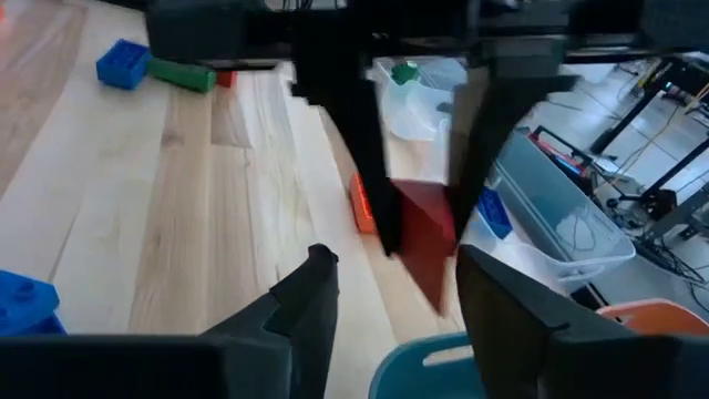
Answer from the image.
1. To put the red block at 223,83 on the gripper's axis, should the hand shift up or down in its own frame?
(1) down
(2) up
2
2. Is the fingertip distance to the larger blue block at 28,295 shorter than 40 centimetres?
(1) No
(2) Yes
2
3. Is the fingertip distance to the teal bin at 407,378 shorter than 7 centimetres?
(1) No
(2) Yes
1
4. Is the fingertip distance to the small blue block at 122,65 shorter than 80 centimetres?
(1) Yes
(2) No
1
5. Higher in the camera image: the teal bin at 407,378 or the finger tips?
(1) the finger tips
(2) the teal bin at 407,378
1
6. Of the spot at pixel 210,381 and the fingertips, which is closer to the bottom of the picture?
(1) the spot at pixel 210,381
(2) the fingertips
1
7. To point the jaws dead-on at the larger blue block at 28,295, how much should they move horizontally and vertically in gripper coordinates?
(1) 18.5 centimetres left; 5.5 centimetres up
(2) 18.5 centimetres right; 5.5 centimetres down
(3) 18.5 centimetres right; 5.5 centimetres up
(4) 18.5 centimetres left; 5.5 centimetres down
4
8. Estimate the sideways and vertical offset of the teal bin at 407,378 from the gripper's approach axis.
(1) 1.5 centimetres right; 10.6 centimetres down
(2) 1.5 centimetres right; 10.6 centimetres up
1
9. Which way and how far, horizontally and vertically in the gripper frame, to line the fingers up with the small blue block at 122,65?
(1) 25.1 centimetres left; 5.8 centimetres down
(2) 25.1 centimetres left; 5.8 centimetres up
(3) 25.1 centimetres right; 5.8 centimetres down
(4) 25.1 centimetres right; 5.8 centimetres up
2
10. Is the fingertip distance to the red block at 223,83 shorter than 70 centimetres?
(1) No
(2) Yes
2
